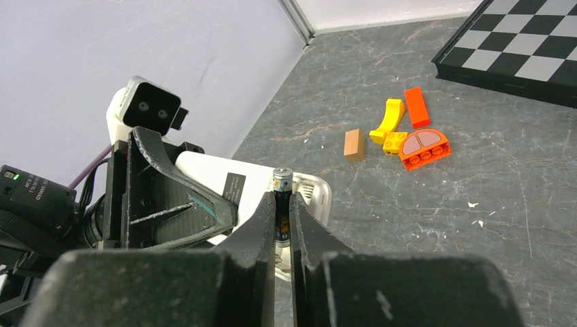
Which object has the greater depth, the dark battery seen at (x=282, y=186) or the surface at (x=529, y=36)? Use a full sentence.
Between the dark battery seen at (x=282, y=186) and the surface at (x=529, y=36), the greater distance from the camera belongs to the surface at (x=529, y=36).
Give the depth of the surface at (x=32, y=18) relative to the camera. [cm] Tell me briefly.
The depth of the surface at (x=32, y=18) is 48.1 cm.
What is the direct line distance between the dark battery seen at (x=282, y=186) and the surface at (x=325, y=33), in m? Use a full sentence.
distance from the dark battery seen at (x=282, y=186) to the surface at (x=325, y=33) is roughly 0.727 m
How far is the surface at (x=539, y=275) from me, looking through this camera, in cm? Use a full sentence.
The range from the camera to the surface at (x=539, y=275) is 29.1 cm.
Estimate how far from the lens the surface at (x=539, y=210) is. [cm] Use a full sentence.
Relative to the camera, the surface at (x=539, y=210) sits at a depth of 31.9 cm.
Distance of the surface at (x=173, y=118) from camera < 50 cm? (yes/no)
Yes.
